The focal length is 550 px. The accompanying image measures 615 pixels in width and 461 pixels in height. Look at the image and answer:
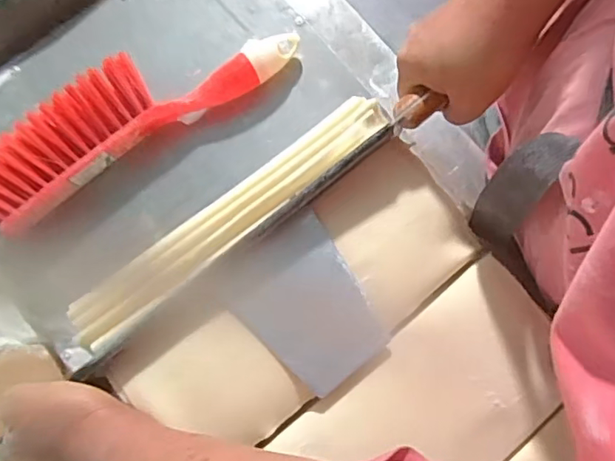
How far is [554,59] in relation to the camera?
322 mm

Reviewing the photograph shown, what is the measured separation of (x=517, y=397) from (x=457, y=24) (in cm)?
23.8

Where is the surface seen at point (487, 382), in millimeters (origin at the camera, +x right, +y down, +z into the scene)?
(117, 99, 356)

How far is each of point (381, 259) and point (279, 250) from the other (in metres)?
0.069

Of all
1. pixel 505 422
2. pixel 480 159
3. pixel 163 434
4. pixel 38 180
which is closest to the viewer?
pixel 163 434

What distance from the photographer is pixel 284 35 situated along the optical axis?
487 mm

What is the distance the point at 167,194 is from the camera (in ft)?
1.572

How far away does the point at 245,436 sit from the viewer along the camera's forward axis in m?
0.356

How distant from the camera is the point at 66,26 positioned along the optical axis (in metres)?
0.508

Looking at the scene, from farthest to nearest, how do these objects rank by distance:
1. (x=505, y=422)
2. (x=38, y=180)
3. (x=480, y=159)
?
(x=480, y=159), (x=38, y=180), (x=505, y=422)

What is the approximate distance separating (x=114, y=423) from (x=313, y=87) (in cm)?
32.1

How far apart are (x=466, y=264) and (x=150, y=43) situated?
32.9 cm

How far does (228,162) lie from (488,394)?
284mm

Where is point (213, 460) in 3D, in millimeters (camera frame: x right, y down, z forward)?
(-46, 112, 266)

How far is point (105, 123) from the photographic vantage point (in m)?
0.457

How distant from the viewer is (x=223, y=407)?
14.15 inches

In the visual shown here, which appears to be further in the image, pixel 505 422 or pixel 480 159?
pixel 480 159

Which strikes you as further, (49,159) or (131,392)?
(49,159)

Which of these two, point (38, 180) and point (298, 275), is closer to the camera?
point (298, 275)

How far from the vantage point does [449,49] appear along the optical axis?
0.338 metres

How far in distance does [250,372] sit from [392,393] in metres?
0.094

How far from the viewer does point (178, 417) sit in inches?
14.02

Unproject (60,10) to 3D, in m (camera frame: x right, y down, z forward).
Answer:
(-0.232, -0.207, 0.514)
